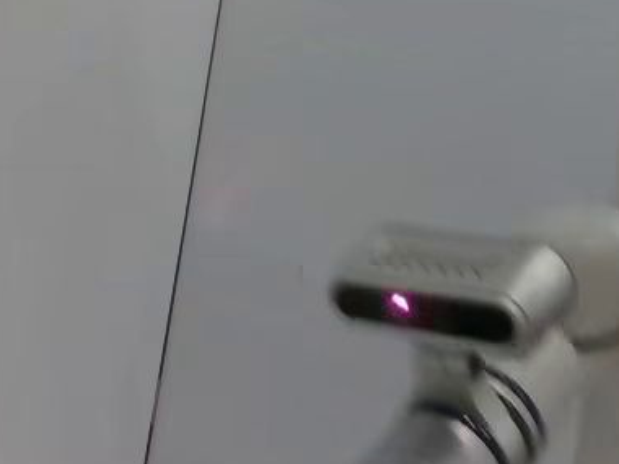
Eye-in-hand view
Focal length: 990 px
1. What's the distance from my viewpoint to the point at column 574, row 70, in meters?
0.933 m
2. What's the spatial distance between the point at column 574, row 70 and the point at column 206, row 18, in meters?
0.360 m
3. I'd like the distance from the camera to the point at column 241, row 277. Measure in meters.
0.976 m
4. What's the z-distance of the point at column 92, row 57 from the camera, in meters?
0.780 m
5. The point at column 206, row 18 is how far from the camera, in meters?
0.988 m
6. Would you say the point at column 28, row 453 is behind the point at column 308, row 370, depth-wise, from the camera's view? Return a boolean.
false
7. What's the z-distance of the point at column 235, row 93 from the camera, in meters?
1.000 m
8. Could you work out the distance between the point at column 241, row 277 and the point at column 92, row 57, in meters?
0.288 m
